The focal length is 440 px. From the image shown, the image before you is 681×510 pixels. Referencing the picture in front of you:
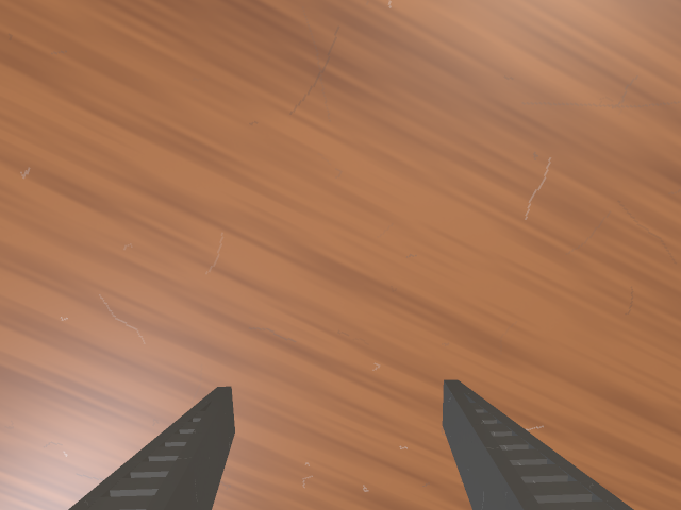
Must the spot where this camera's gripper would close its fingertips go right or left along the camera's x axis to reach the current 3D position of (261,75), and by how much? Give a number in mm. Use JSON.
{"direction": "left", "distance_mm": 21}

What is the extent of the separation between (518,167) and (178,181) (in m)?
0.099

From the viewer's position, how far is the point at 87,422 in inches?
5.56

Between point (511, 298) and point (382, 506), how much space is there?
83 millimetres

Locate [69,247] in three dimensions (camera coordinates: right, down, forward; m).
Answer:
(-0.080, -0.002, 0.130)

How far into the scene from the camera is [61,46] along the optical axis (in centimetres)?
11.9

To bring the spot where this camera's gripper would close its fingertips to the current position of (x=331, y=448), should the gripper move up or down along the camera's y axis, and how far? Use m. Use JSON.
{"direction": "down", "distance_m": 0.026}

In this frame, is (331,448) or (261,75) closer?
(261,75)

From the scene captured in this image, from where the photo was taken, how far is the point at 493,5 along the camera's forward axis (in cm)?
11.9

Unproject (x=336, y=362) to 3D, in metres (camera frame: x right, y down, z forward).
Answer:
(-0.001, 0.034, 0.138)

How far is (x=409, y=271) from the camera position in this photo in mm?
133

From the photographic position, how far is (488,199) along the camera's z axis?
12.9 centimetres

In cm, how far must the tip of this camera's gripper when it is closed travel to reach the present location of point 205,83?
9.4

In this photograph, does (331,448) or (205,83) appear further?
(331,448)

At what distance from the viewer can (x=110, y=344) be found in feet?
0.447

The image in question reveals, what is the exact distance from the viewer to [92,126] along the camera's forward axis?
0.124 meters

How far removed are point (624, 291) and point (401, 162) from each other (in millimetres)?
80

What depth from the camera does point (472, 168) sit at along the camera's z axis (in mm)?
127

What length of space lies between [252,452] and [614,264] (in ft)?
0.421

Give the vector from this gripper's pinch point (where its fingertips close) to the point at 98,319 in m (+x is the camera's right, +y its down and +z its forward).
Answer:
(-0.074, -0.018, 0.024)

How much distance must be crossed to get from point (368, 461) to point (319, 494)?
0.80 inches

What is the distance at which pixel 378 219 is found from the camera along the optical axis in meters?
0.130

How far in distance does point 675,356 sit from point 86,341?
18.5cm

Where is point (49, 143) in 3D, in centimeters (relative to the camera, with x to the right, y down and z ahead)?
(-8.2, -3.1, 12.4)
